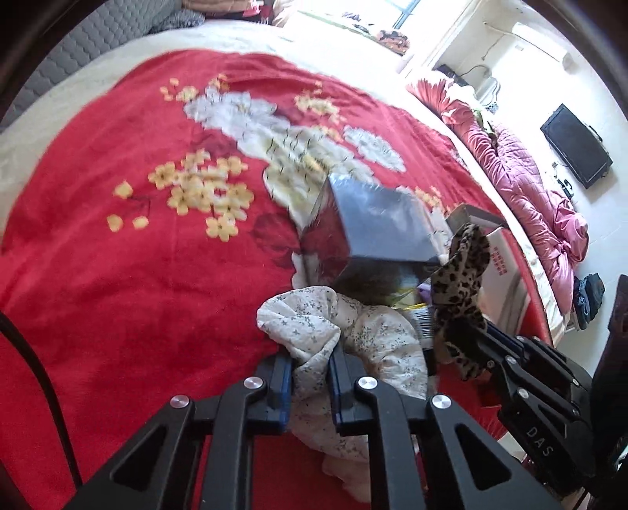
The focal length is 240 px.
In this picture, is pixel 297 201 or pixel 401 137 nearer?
pixel 297 201

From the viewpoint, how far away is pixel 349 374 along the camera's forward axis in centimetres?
8.6

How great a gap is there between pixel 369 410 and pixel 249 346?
0.292 feet

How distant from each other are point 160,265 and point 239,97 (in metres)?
0.296

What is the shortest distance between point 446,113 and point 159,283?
1158 millimetres

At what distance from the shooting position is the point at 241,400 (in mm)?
69

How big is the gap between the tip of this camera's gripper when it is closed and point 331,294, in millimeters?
26

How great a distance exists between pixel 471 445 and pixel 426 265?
119 millimetres

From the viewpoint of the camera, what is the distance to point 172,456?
41 mm

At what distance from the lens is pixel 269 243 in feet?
0.592

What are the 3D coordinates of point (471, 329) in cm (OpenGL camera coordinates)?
(10.1, -3.5, -12.6)

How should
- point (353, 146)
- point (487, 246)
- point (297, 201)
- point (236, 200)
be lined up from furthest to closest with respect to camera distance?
point (353, 146)
point (297, 201)
point (236, 200)
point (487, 246)

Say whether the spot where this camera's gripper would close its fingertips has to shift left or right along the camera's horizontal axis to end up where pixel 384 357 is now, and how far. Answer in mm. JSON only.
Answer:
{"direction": "right", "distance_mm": 38}

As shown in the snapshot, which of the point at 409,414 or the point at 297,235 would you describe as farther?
the point at 297,235

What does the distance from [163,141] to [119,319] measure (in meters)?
0.178

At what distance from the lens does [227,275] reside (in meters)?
0.150

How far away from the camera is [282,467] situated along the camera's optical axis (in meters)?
0.105

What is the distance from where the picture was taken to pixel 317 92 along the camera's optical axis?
0.353m

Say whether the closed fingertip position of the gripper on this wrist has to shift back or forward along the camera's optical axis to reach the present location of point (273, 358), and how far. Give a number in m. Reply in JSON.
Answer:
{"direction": "back", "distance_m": 0.034}

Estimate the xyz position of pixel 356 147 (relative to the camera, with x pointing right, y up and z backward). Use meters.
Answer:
(0.063, 0.181, -0.306)

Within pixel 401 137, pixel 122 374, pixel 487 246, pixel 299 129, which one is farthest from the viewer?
pixel 401 137

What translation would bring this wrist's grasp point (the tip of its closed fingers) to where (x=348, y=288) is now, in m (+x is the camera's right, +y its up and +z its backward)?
(0.024, 0.026, -0.023)

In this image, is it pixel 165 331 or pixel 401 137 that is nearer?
pixel 165 331

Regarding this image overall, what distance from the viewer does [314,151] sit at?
26.0 centimetres

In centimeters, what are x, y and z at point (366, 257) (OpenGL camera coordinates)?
(3.0, 0.9, -13.0)

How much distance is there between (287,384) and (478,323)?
12.6cm

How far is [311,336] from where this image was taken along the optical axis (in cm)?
10.3
